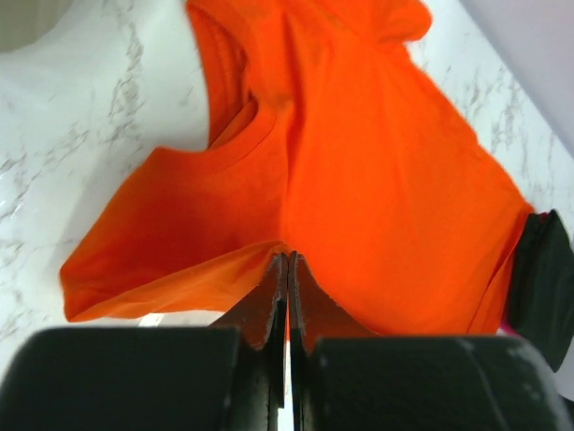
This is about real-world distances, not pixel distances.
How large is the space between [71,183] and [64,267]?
0.059 meters

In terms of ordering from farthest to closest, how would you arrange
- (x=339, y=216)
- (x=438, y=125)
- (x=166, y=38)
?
(x=438, y=125) → (x=339, y=216) → (x=166, y=38)

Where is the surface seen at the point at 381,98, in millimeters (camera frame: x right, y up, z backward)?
(108, 133, -414)

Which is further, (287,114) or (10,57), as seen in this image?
(287,114)

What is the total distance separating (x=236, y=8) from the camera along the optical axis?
306mm

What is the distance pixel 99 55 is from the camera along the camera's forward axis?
0.265m

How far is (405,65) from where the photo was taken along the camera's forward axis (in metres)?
0.430

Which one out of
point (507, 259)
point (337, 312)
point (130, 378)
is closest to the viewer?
point (130, 378)

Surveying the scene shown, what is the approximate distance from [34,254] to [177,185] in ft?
0.353

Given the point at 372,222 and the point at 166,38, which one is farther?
the point at 372,222

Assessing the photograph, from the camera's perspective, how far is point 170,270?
0.289m

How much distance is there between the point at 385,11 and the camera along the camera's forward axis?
1.305ft

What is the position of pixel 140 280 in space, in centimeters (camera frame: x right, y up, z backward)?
(-10.9, -4.8, -27.4)

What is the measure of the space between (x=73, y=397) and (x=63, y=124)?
275 millimetres

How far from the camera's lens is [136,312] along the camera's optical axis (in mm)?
266

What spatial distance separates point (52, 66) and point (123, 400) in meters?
0.289

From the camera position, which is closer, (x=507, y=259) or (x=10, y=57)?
(x=10, y=57)

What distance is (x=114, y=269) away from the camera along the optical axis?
10.51 inches

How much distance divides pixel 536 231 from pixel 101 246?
0.620 meters

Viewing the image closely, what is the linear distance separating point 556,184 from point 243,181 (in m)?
0.664

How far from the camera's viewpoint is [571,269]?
64.5 centimetres

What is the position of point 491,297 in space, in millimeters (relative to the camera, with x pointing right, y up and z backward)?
(314, -127, -553)

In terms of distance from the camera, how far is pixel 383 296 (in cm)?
43.4
